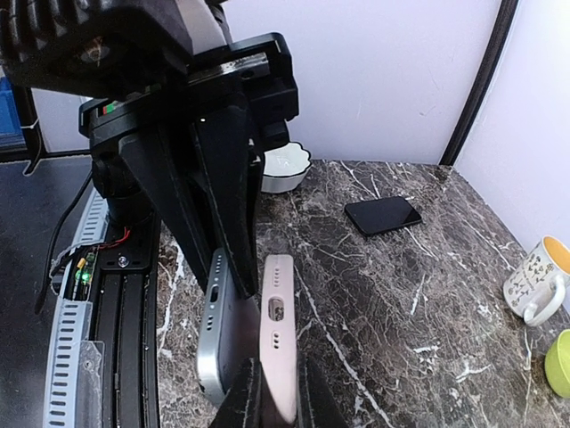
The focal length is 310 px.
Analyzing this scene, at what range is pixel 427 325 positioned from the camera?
35.4cm

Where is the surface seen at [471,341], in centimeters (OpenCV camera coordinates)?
(27.0, 17.6, 33.8)

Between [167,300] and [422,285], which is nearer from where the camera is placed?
[167,300]

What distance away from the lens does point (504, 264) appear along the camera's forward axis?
465 mm

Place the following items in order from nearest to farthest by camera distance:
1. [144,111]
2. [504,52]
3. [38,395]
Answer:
1. [144,111]
2. [38,395]
3. [504,52]

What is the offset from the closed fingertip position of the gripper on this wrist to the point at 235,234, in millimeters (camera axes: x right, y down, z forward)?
(-16, -44, 21)

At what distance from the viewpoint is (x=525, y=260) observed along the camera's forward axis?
374mm

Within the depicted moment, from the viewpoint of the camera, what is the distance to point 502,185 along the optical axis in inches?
23.43

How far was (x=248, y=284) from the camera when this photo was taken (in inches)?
4.74

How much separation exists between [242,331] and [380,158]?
2.272 feet

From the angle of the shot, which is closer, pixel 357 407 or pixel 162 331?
pixel 357 407

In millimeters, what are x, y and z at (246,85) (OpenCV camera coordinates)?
(-14, -58, 128)

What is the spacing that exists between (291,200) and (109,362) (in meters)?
0.365

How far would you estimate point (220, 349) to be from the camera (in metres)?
0.086

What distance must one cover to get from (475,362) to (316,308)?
0.234m

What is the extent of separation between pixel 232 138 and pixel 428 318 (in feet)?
1.239

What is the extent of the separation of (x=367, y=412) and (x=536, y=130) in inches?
25.95

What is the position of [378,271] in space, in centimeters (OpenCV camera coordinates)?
(14.6, 8.2, 41.8)

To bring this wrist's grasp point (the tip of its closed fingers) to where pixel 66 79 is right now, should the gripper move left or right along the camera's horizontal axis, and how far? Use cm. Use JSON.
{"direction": "left", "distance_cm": 5.2}

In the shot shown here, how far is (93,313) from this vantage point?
0.298 metres

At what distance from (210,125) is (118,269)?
1.019 feet

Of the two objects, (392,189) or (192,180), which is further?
(392,189)

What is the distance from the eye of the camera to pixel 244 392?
6.9 centimetres

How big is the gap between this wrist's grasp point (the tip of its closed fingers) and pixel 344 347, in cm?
26.3

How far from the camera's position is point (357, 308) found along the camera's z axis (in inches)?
14.40

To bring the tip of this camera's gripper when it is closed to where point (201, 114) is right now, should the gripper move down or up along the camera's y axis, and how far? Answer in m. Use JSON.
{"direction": "up", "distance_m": 0.090}

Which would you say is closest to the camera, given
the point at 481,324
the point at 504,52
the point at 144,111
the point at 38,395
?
the point at 144,111
